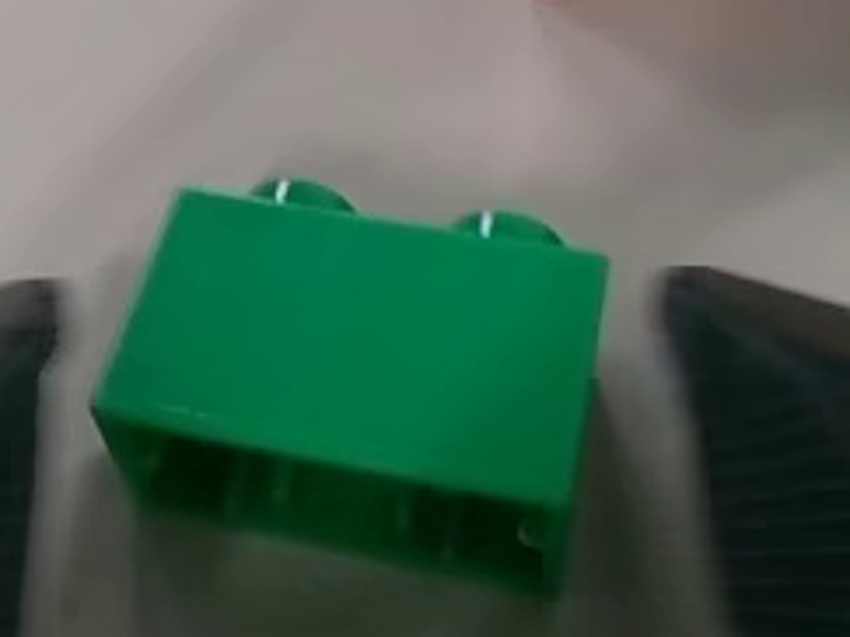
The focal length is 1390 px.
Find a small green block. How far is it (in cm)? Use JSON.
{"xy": [355, 386], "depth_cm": 9.1}
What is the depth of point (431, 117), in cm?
12.2
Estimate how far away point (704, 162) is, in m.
0.12
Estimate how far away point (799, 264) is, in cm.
10.8
